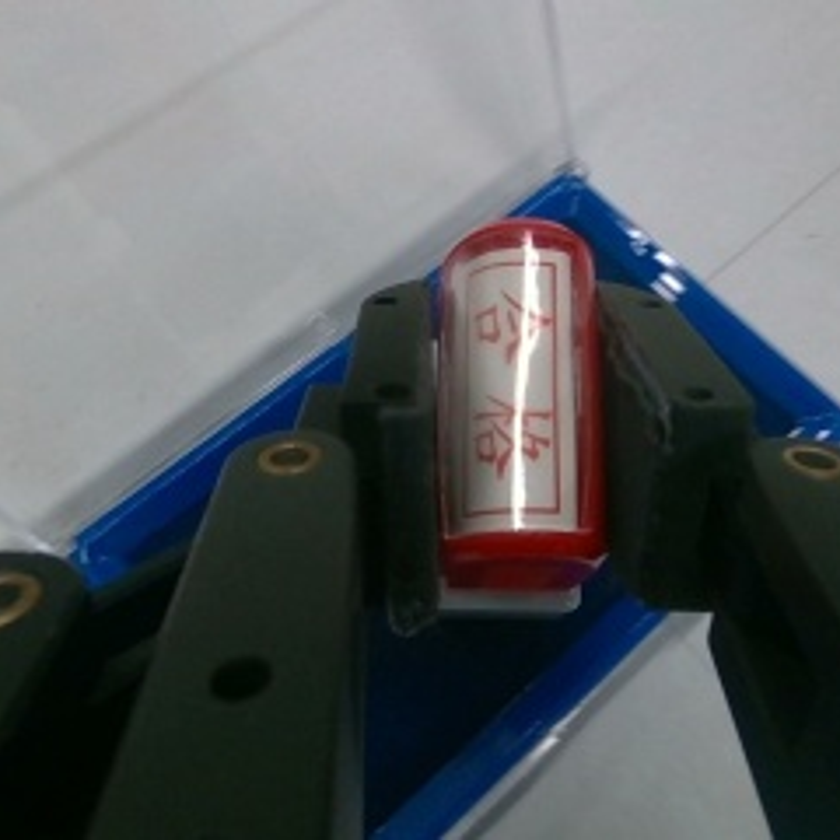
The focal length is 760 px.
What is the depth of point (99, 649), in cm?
6.7
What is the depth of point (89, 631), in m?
0.06
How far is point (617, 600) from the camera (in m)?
0.14
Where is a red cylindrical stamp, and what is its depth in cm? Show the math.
Pixel: (516, 341)
Edges: (513, 222), (523, 586)
Apparent size = √((523 − 513)² + (586 − 222)²) = 364 px
Physical size ≈ 5.1 cm
Depth = focal length × physical size ÷ apparent size = 760 × 5.1 ÷ 364 = 10.6 cm
